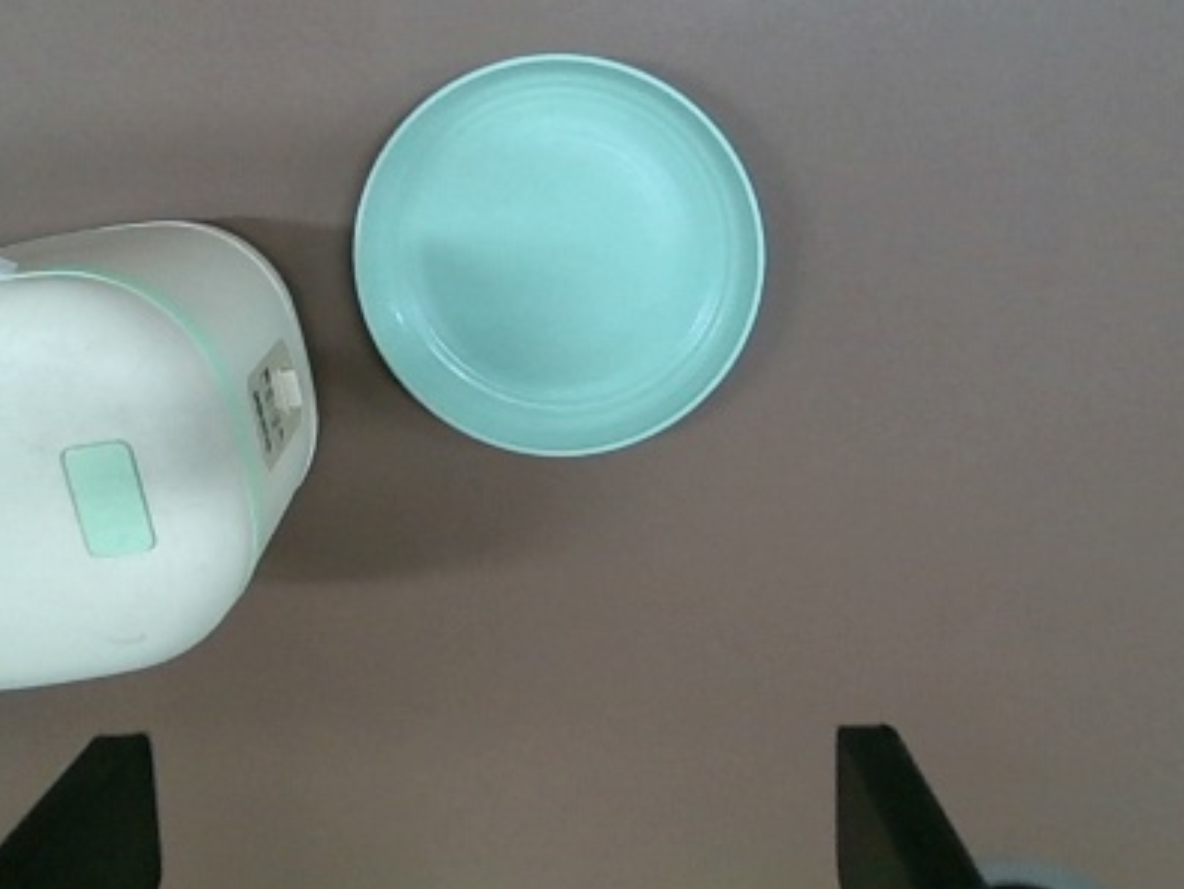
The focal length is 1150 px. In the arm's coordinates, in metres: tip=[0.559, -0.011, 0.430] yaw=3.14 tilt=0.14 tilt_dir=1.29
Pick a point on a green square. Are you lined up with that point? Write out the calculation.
Green square: pixel (105, 484)
Where the gripper would land: (597, 198)
Error right in the image: about -0.176 m
Error up in the image: about -0.072 m
Image right, in the arm's axes = (cos(yaw), sin(yaw)) = (cos(3.14), sin(3.14)) = (-1.000, 0.002)
Image up, in the arm's axes = (-sin(yaw), cos(yaw)) = (-0.002, -1.000)
Move = error right * image right + error up * image up = -0.176 * (-1.000, 0.002) + (-0.072) * (-0.002, -1.000) = (0.176, 0.072) m
Target = tip + move = (0.559, -0.011) + (0.176, 0.072) = (0.735, 0.061) m
Distance to move = sqrt(0.176^2 + 0.072^2) = 0.190 m
Lined up (within 0.02 m)? 0.190 >= 0.02, so no
